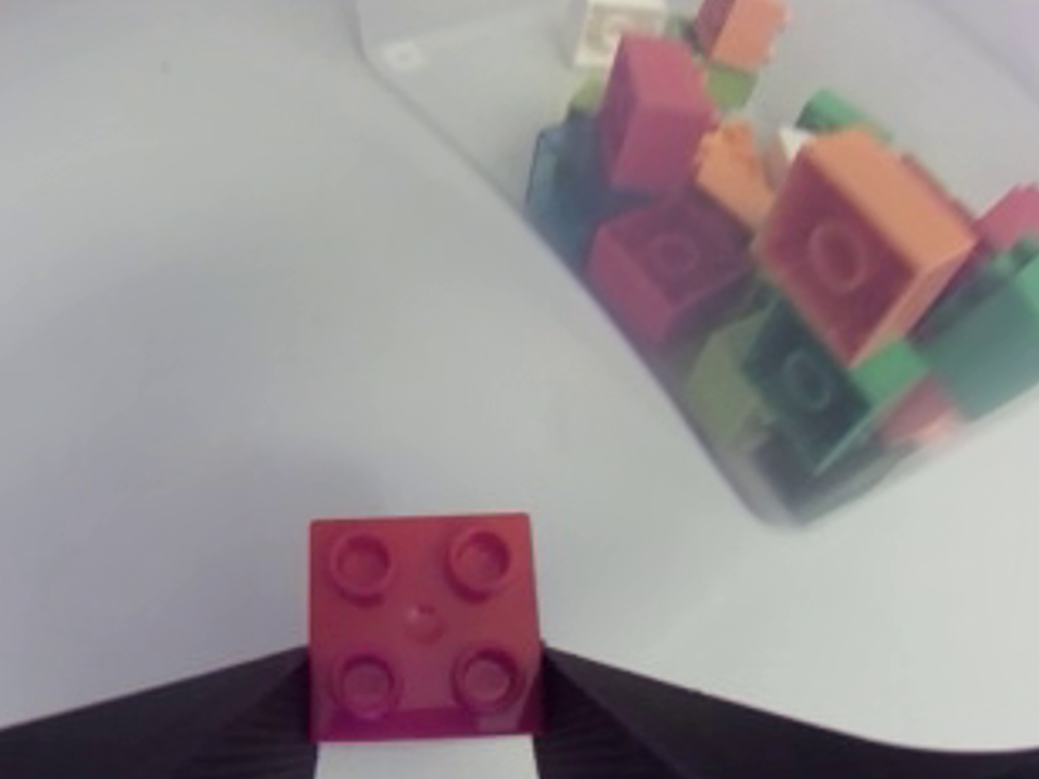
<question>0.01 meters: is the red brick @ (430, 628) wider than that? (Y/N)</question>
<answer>Y.</answer>
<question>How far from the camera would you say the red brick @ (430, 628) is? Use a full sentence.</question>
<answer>From the viewpoint of this photo, the red brick @ (430, 628) is 9.9 centimeters away.</answer>
